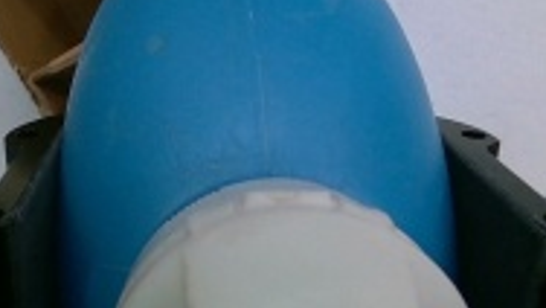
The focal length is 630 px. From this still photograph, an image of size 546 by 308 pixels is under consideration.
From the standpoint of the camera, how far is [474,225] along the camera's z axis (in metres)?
0.091

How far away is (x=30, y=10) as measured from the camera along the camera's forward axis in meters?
0.308

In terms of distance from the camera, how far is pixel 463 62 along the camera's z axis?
408 mm

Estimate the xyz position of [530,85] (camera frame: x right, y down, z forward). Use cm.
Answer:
(15.6, -4.2, 41.2)

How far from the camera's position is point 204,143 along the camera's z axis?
0.078 m

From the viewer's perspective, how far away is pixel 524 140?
0.416m

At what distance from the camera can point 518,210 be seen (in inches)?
3.23

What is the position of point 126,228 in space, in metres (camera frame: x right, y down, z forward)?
(-0.019, 0.009, 0.078)

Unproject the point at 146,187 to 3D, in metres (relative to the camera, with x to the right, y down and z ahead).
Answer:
(-0.016, 0.004, 0.078)

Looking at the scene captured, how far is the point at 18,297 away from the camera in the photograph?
7.3 cm

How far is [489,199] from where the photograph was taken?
87 mm

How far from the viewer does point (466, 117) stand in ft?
1.352
